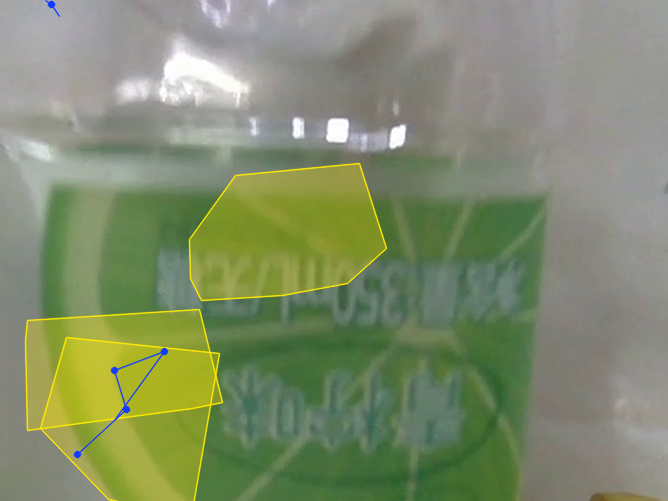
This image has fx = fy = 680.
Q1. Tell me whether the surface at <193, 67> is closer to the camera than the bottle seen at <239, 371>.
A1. No.

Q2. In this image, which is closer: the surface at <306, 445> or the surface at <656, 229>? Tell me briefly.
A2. The surface at <306, 445> is nearer the lens.

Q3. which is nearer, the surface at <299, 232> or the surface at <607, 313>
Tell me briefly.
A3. That's the surface at <299, 232>.

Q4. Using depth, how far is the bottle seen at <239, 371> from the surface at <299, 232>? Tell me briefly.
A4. I get 1.2cm.

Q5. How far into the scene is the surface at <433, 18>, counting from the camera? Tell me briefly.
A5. 9.8cm or so.

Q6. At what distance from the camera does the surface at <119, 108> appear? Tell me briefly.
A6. Somewhere near 9.7cm.

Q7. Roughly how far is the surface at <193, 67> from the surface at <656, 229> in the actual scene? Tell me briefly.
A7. They're about 7.2cm apart.

